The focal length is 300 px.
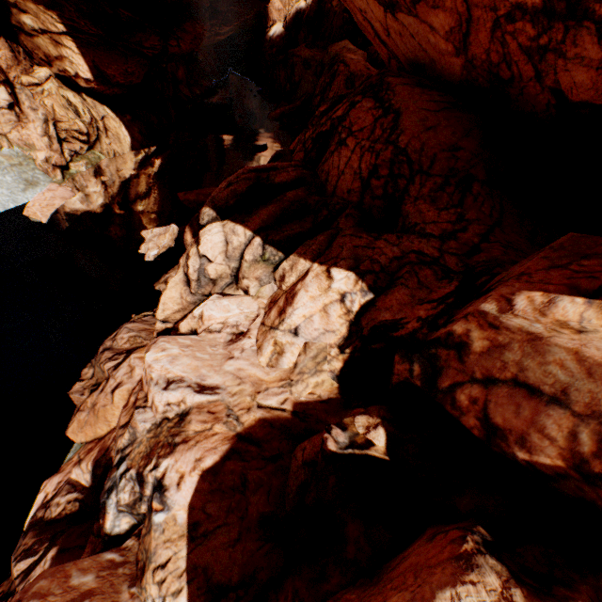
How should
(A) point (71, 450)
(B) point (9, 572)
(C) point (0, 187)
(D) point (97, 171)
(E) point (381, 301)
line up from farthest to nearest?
(D) point (97, 171) → (C) point (0, 187) → (A) point (71, 450) → (B) point (9, 572) → (E) point (381, 301)

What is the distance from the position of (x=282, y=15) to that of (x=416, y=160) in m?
51.7

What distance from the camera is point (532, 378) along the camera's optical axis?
3.40 m

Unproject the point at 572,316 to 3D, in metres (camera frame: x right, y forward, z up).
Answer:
(3.26, 3.62, -0.19)

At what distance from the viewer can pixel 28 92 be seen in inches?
739

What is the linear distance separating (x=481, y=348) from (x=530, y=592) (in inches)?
95.1

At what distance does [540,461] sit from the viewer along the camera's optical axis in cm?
288

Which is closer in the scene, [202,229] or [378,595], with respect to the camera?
[378,595]

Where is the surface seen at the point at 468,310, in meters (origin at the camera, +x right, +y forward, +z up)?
(2.56, 4.58, -0.15)

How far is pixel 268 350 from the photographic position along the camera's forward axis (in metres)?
7.03

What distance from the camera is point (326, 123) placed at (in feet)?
33.3

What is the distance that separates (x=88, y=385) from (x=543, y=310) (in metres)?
12.5

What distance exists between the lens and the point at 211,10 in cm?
2616

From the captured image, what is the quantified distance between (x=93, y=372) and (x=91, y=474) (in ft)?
13.2

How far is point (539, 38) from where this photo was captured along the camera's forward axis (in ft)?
18.3

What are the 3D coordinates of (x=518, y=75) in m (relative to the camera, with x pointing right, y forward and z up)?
(4.81, 6.65, 4.98)

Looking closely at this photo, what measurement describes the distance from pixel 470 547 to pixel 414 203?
696 centimetres

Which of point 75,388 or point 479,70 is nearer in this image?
point 479,70

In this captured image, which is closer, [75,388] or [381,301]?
[381,301]

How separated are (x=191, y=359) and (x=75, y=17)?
24382 mm

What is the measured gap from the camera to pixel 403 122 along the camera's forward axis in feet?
26.8

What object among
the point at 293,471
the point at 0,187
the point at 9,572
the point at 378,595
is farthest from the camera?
the point at 0,187

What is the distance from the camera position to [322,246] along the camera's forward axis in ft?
26.4
